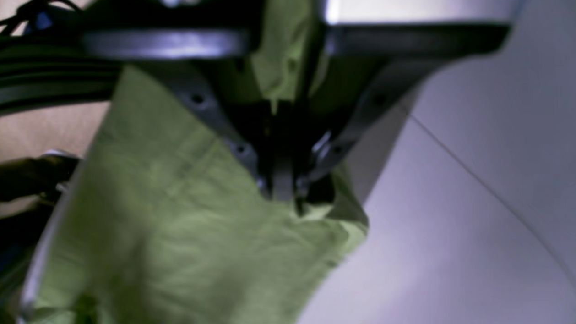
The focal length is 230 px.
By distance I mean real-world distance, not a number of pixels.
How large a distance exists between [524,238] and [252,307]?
274 millimetres

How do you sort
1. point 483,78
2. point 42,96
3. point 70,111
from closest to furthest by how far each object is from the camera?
point 483,78, point 42,96, point 70,111

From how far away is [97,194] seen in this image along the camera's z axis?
23.6 centimetres

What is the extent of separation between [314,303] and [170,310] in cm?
16.2

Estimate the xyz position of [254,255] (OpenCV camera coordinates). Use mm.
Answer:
(-35, 100, 251)

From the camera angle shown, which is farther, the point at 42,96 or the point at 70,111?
the point at 70,111

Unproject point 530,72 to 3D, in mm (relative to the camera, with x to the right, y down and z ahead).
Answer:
(185, -69, 183)

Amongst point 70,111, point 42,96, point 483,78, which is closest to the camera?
point 483,78

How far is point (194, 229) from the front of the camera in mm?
249

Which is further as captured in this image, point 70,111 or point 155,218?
point 70,111

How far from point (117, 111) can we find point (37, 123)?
1.256 metres

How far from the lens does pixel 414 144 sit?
8.13 inches

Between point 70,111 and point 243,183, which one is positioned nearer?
point 243,183

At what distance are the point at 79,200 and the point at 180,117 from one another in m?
0.129

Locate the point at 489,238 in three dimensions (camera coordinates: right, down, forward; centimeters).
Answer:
(18.2, 6.9, 22.2)

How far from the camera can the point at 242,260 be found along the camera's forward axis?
0.834ft

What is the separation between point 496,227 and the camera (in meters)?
0.218

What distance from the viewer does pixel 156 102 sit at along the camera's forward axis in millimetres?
214

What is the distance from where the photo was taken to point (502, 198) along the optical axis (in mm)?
211

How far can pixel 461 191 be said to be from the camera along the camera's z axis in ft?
0.700

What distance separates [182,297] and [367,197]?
23.0cm

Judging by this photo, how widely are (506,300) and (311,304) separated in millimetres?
193

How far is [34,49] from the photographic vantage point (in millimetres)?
235
